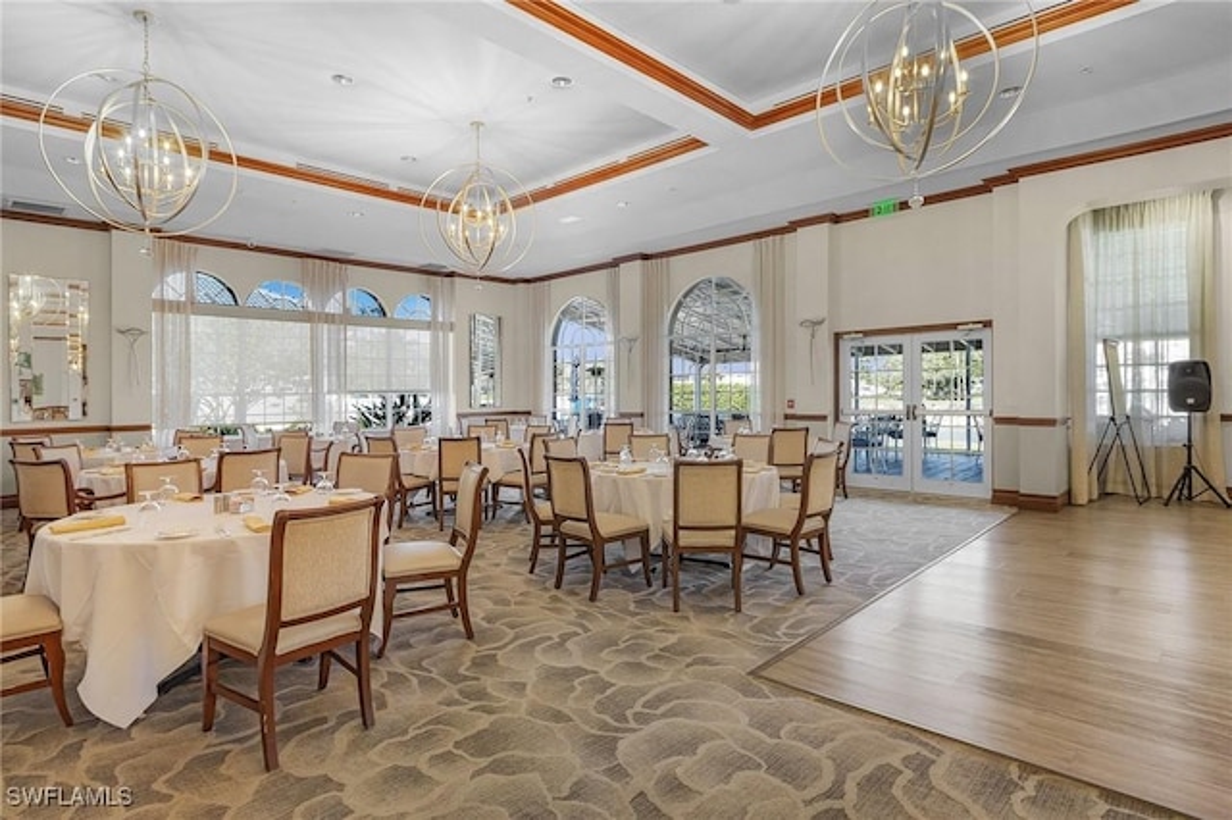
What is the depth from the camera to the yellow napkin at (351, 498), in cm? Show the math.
Edges: (328, 500), (373, 495)
Physical size across the line of sight ≈ 26.8 cm
Size in pixels = sqrt((373 - 328)^2 + (500 - 495)^2) = 45 px
Focal length ≈ 670 px
Distance from the camera = focal length * physical size / size in pixels = 670 * 26.8 / 45 = 399.0 cm
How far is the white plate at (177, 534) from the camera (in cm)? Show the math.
Edges: (157, 537), (197, 533)
Physical size across the line of sight ≈ 17.8 cm
Size in pixels = sqrt((197 - 157)^2 + (537 - 533)^2) = 40 px
Distance from the camera = focal length * physical size / size in pixels = 670 * 17.8 / 40 = 298.1 cm
